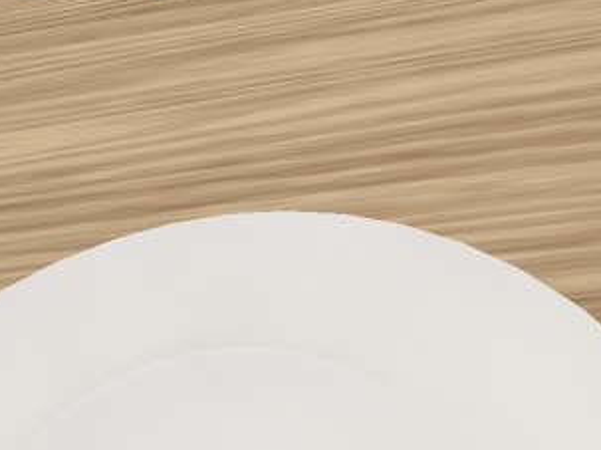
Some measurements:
Operator: The spot at pixel x=492, y=50 nearer to the lens than the spot at pixel x=367, y=395? Reply YES or NO.
Robot: NO.
Operator: The spot at pixel x=177, y=320 nearer to the lens than the spot at pixel x=288, y=32? Reply YES or NO.
Robot: YES.
Operator: The spot at pixel x=360, y=195 nearer to the lens than the spot at pixel x=131, y=127? Reply YES or NO.
Robot: YES.
